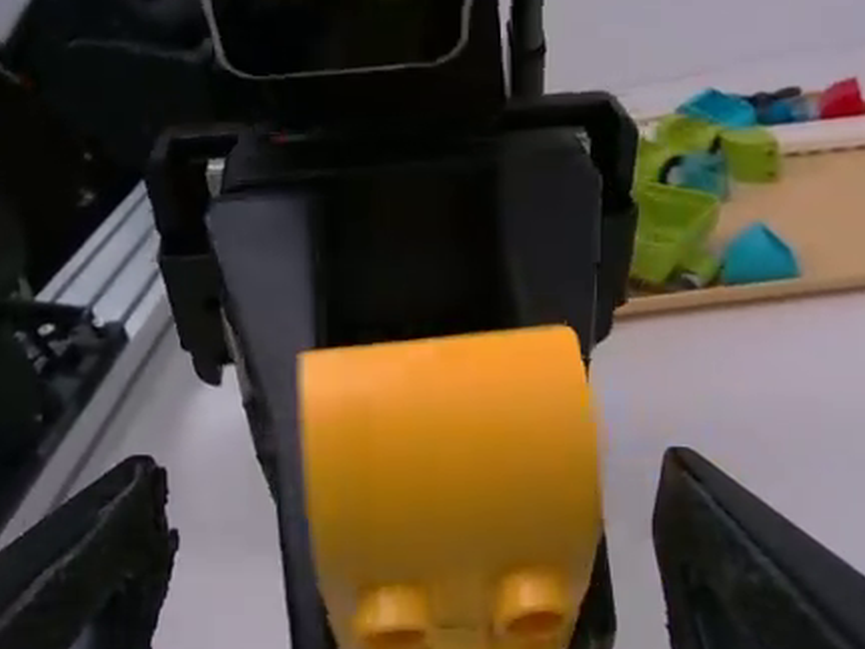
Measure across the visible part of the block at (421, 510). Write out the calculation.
True size ≈ 3.1 cm
Edges: (310, 517), (601, 499)
Size in the image = √((601 − 310)² + (517 − 499)²) = 292 px
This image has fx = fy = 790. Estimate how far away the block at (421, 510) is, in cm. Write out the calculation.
Depth = focal length × true size ÷ size in the image = 790 × 3.1 ÷ 292 = 8.4 cm
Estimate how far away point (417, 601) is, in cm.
8.4
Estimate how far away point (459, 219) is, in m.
0.140
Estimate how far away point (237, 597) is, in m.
0.367
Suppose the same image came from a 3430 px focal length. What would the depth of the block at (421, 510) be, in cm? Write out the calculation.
Depth = focal length × true size ÷ size in the image = 3430 × 3.1 ÷ 292 = 36.4 cm
